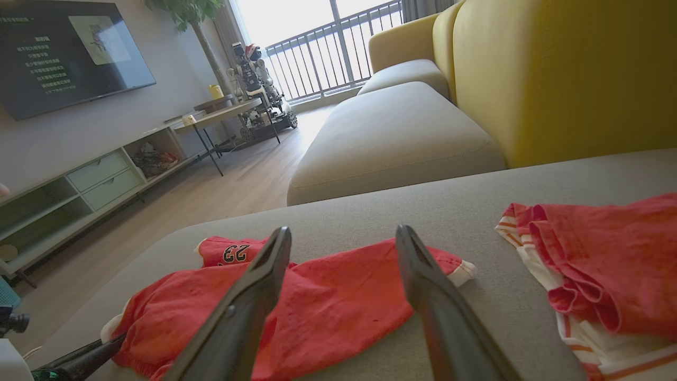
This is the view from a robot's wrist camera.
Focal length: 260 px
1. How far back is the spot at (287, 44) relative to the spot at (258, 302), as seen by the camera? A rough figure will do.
about 3.4 m
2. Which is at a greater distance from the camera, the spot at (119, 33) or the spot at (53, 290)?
the spot at (119, 33)
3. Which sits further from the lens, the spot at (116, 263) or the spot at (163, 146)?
the spot at (163, 146)
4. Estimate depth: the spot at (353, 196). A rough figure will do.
about 0.5 m
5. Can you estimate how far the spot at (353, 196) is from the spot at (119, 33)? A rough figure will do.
about 2.8 m
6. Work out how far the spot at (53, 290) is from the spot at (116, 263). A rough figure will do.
about 0.3 m
